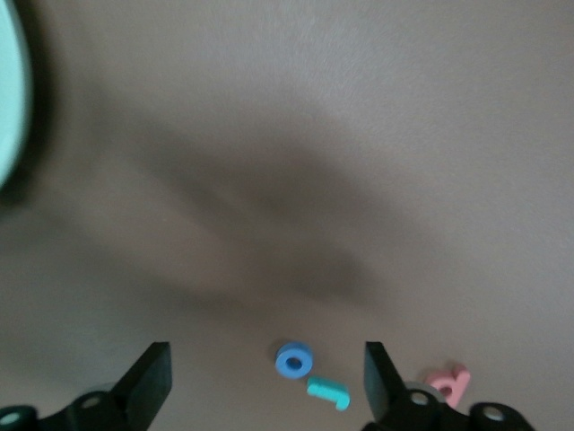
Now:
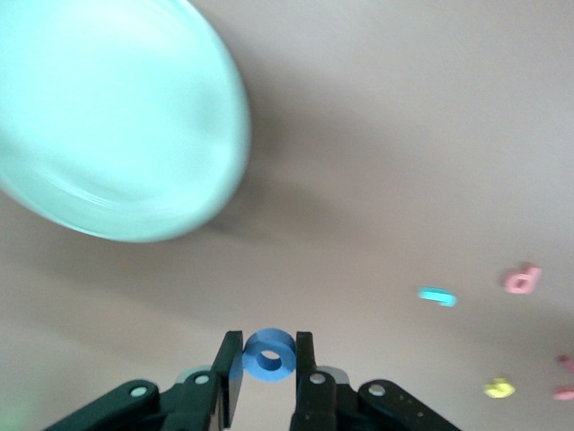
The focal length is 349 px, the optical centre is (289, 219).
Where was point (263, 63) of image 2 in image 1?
[82, 15]
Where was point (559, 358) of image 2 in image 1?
out of view
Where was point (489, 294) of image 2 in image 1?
hidden
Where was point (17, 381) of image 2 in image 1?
out of view
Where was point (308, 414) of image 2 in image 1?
on the gripper
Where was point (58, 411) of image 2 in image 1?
out of view
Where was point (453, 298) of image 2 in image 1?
[347, 399]
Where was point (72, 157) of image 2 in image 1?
out of view
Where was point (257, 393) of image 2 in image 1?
out of view
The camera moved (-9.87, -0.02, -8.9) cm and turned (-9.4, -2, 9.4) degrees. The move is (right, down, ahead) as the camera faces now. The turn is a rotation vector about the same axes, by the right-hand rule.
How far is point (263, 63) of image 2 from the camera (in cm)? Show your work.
Match in image 1: (82, 15)
Lens distortion: small
With the camera's turn undone = (82, 15) rotated by (9.4, 2, -9.4) degrees = (39, -23)
Shift in x = 39 - 263 = -224 px
Pixels from centre = 39 - 289 = -250 px
Depth = (focal length × move right - pixels from centre × move ahead) / shift = (349 × (-9.87) - (-250) × (-8.9)) / (-224) = (-3444.63 - 2225) / (-224) = -5669.63 / (-224) = 25.3 cm
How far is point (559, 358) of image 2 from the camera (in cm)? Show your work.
Match in image 1: out of view, so can't triangulate
Depth ≈ 39.9 cm
